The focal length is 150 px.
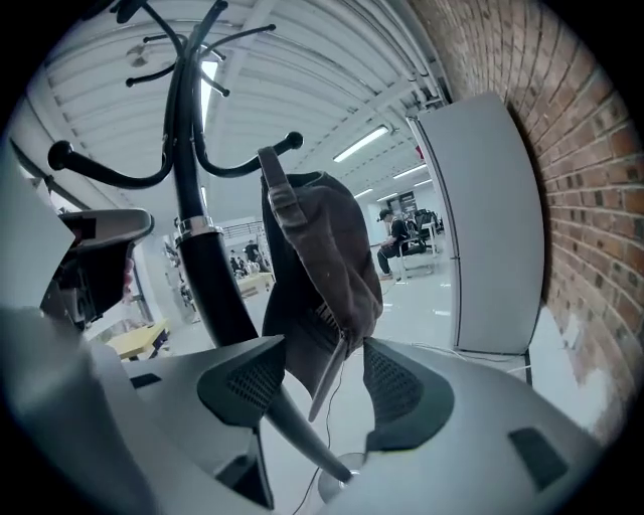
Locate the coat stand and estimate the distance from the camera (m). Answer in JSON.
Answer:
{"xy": [206, 282], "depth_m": 0.119}

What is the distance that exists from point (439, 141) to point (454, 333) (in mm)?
1155

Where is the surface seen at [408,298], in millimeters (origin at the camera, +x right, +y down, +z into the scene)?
(1183, 517, 1872)

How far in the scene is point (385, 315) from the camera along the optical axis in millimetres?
1666

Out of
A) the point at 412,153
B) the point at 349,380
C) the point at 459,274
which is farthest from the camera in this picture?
the point at 412,153

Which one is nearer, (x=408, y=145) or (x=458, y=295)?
(x=458, y=295)

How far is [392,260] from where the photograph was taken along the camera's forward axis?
9.917 feet

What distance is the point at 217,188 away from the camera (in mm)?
2760

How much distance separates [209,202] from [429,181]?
6147mm

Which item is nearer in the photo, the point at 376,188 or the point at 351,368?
the point at 351,368

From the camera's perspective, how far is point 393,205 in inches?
167.76

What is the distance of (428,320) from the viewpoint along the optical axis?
1311mm

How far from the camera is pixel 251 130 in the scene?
179.1 centimetres

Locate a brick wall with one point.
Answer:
[593,200]

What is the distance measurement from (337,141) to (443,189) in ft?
9.131

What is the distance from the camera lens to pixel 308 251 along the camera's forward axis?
0.111 metres

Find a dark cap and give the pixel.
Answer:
[323, 271]

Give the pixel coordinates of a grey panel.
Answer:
(492, 221)

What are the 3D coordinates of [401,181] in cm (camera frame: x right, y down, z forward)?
(256.4, -252.4, 416.7)

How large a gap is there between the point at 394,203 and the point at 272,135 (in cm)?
381.7

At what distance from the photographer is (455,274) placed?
0.699 meters
